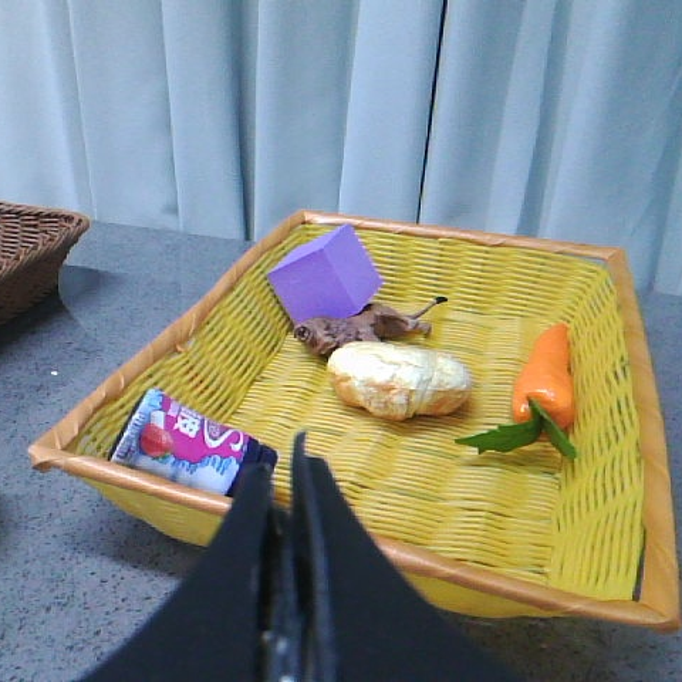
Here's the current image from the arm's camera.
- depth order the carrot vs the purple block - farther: purple block
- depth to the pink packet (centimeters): 36
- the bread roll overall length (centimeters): 9
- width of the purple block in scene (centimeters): 8
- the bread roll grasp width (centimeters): 5
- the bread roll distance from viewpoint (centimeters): 45
